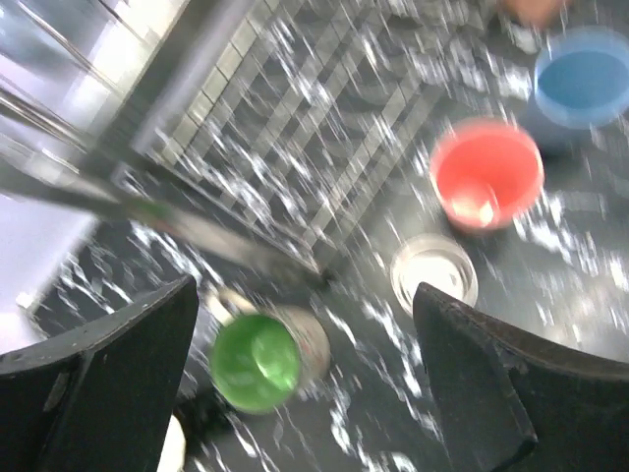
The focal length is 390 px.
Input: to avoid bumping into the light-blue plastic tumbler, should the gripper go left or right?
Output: left
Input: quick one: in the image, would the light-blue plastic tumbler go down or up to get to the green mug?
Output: down
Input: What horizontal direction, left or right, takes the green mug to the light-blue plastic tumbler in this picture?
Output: right
